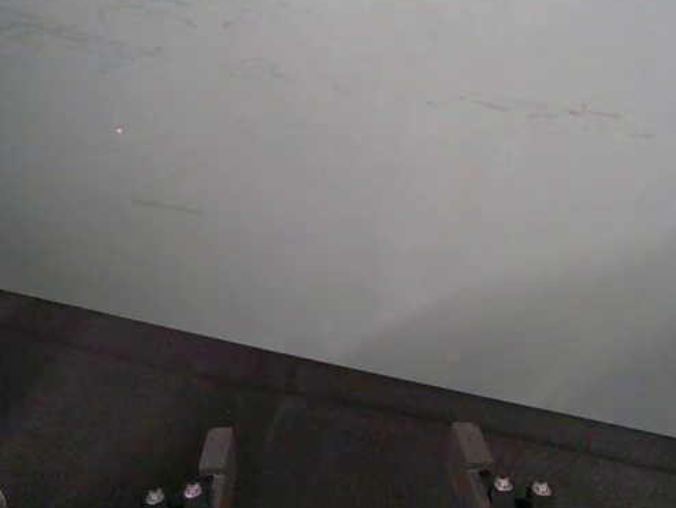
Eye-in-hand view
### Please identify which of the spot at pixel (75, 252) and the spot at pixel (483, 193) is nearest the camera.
the spot at pixel (483, 193)

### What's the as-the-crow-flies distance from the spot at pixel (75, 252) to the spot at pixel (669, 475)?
approx. 69.1 cm

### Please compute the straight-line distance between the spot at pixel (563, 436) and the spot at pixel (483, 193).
approx. 31.8 cm

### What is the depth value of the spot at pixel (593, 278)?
approx. 63.3 cm

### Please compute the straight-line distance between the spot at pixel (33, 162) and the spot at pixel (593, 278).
approx. 69.9 cm

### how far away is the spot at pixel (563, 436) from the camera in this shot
approx. 34.3 cm

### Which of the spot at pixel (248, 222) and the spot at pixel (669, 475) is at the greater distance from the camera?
the spot at pixel (248, 222)

